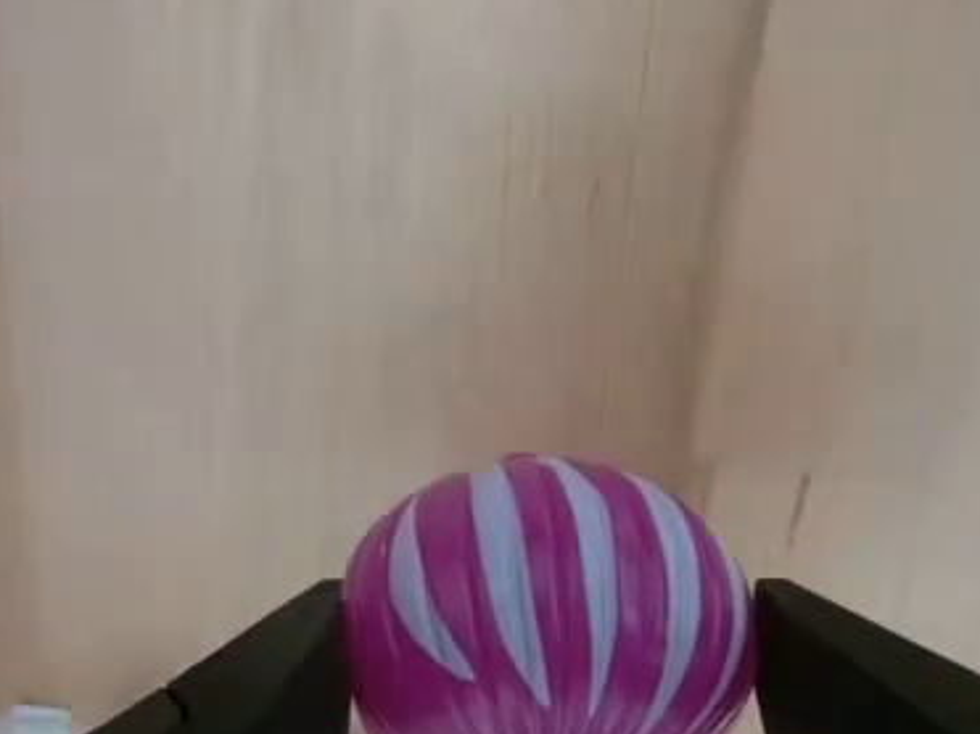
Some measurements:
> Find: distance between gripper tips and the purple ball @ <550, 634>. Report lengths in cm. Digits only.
2.2
